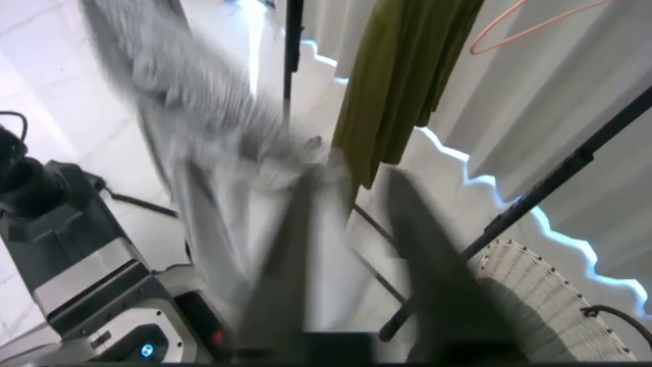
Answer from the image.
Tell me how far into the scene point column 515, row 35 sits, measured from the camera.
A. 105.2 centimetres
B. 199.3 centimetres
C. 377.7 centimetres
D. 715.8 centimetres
A
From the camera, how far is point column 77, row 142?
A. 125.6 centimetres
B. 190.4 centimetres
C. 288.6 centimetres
A
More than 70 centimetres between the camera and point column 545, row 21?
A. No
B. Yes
B
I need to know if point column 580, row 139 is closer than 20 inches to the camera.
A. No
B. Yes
A
